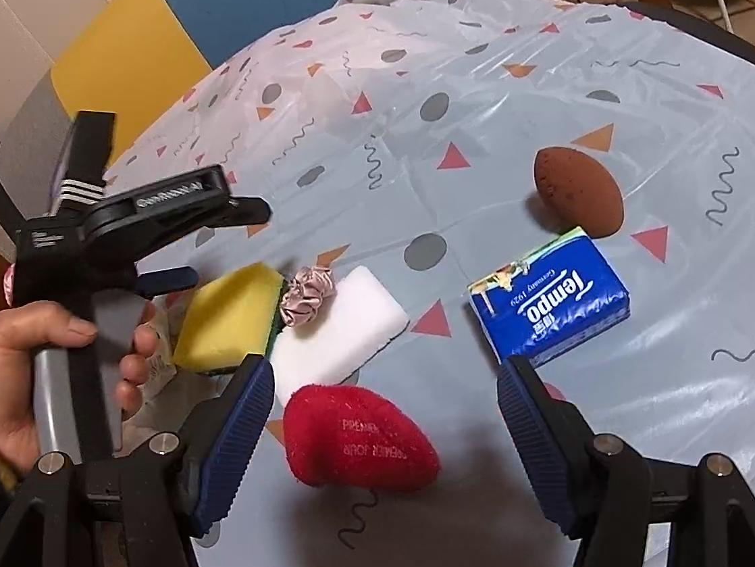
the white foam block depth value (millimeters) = 255
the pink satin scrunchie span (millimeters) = 47
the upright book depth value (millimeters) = not in this picture
